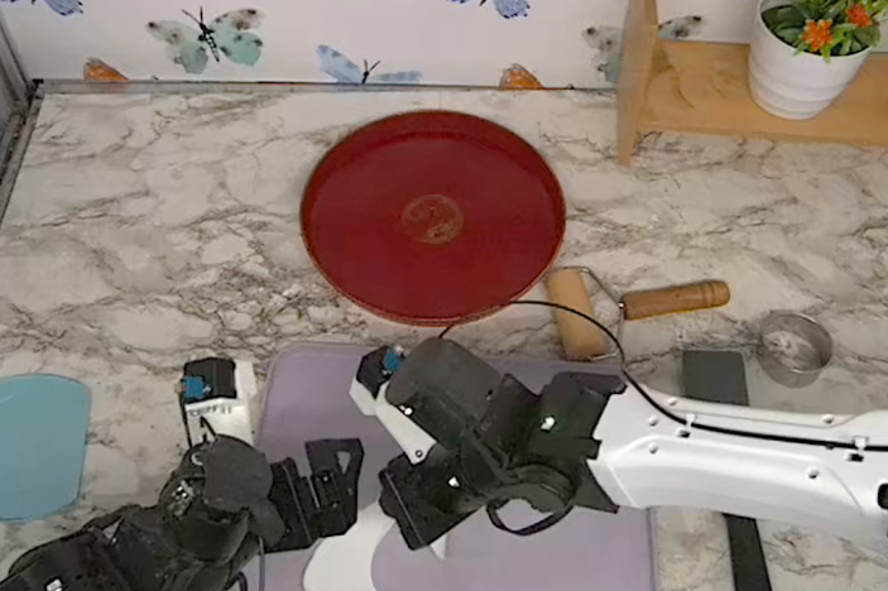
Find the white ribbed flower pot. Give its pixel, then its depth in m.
(787, 83), 1.050 m
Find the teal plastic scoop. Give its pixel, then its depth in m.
(12, 446), 0.934 m
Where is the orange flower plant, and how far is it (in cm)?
(835, 5), 99.6 cm
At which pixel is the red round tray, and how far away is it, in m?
(428, 216), 1.102 m
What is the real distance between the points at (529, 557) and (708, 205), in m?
0.472
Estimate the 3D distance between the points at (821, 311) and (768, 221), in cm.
12.5
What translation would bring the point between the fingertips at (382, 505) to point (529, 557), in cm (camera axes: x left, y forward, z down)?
-13.1, 3.9, 6.0
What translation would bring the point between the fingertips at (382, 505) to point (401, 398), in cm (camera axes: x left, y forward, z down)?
-2.0, -16.1, -13.0
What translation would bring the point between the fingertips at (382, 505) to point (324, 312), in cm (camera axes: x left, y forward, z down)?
7.1, 20.3, -13.7
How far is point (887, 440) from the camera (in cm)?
48.8
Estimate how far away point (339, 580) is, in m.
0.840
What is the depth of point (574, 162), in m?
1.164
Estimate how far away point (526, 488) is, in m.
0.607
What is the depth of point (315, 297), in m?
1.038
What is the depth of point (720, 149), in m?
1.169
